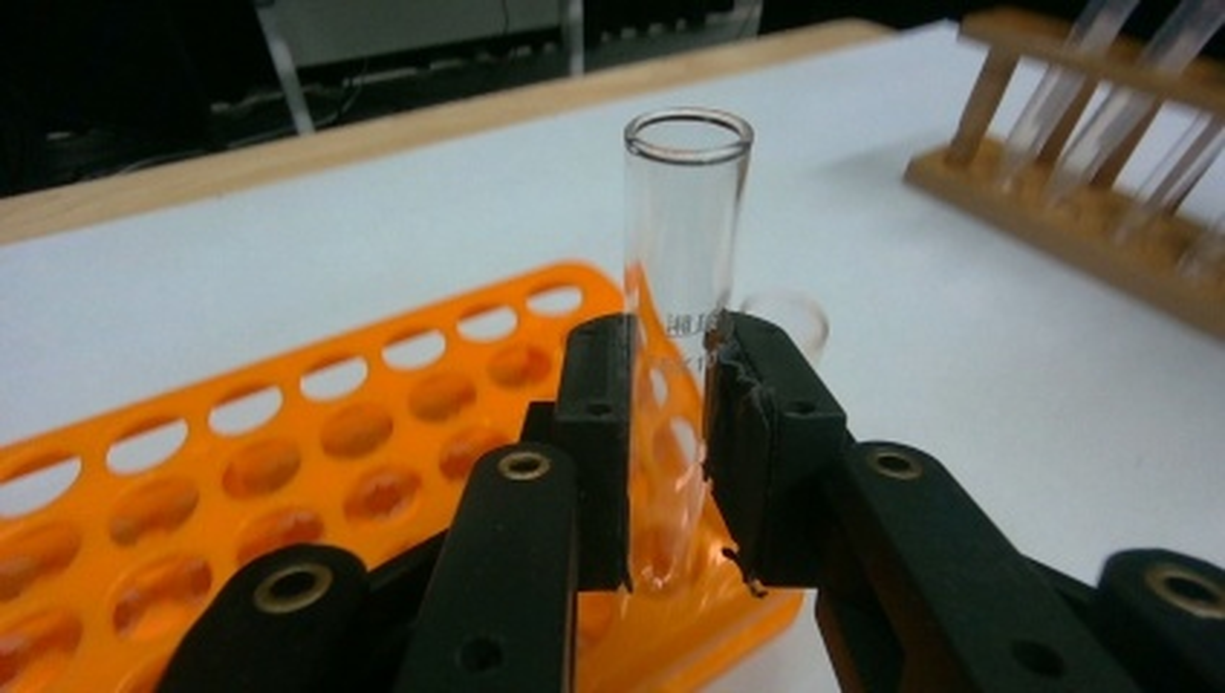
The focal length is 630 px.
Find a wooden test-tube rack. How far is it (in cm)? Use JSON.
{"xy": [1070, 226], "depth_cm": 29.5}
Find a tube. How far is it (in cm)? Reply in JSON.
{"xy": [691, 290], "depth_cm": 7.4}
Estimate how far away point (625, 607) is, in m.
0.12
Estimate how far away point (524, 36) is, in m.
2.13
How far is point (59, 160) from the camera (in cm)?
158.2
